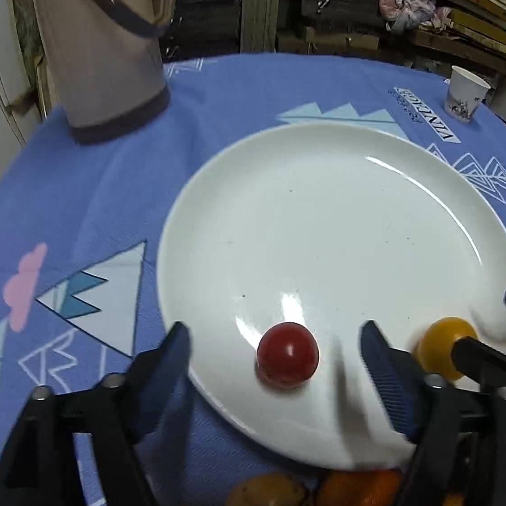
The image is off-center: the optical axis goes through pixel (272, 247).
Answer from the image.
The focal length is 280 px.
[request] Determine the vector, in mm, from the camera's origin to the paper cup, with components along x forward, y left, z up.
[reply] (307, -302, 253)
